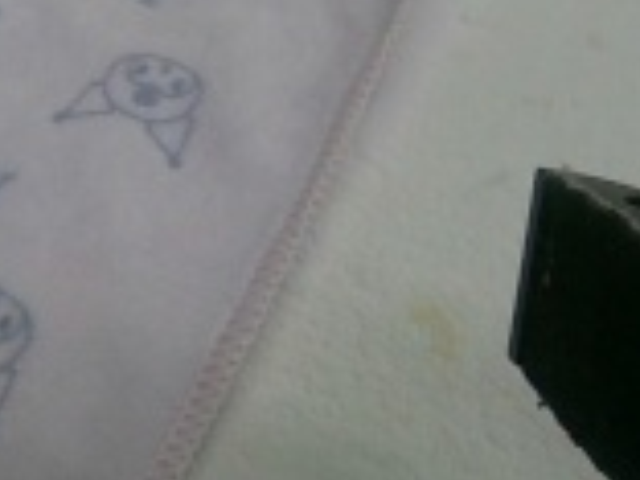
Verify: pixel (26, 47) has smaller depth from the camera than pixel (248, 395).
no
So how far away from us is pixel (551, 178) in this picture?
I'd say 10.1 centimetres.
Is pixel (14, 354) less than 8 centimetres out from the lens?
no
How distant is pixel (445, 178) from pixel (523, 297)?
~6.4 centimetres
